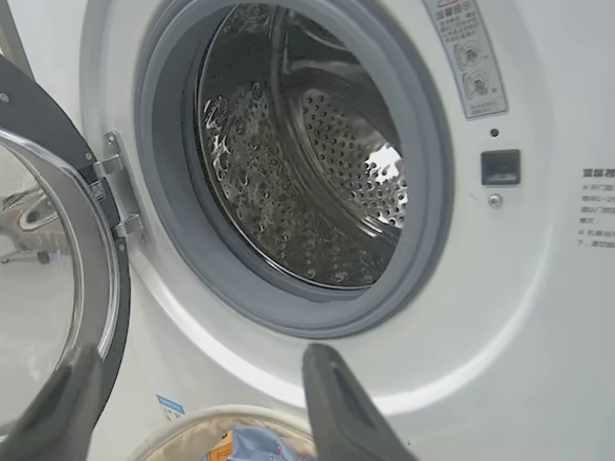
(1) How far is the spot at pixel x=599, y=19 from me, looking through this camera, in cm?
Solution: 28.5 centimeters
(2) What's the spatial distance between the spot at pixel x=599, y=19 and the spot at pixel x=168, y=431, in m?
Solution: 0.517 meters
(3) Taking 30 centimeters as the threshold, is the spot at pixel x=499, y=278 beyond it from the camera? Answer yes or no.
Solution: Yes
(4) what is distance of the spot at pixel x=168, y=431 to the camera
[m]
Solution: 0.553 meters
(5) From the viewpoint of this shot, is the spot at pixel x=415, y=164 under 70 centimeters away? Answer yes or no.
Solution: Yes
